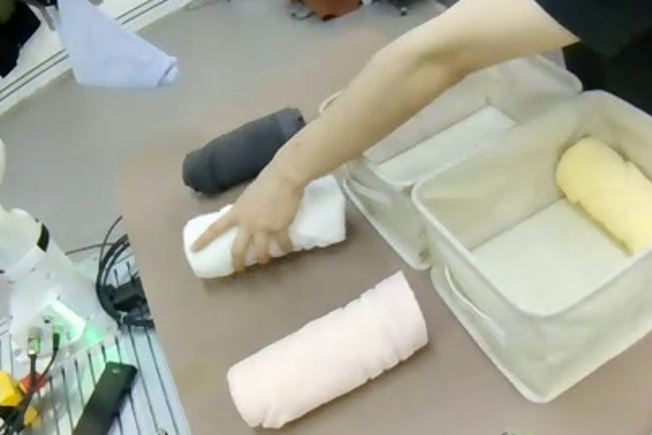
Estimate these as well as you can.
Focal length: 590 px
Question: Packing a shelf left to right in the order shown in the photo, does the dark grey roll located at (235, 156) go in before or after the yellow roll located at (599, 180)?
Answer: Before

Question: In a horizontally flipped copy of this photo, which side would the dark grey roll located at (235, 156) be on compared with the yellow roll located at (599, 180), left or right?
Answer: Right

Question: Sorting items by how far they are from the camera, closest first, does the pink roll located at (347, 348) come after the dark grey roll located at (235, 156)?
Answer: No

